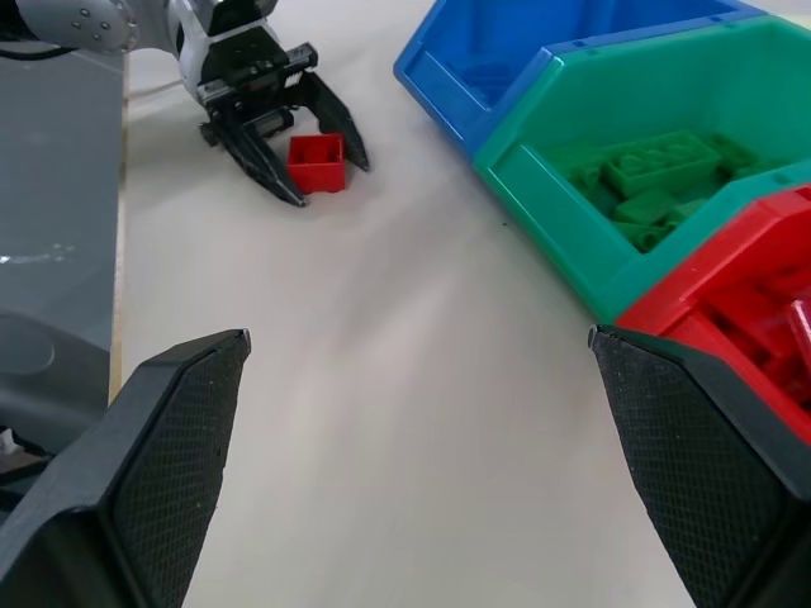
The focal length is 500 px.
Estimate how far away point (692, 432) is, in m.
0.070
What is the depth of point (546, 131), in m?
0.259
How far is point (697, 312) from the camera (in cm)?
18.1
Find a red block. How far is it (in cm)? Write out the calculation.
Pixel: (317, 167)
Opposite edges: (314, 136), (318, 190)
Apparent size = sqrt((318 - 314)^2 + (190 - 136)^2) = 54 px
Physical size: about 3.3 cm
Distance = focal length * physical size / apparent size = 500 * 3.3 / 54 = 30.6 cm
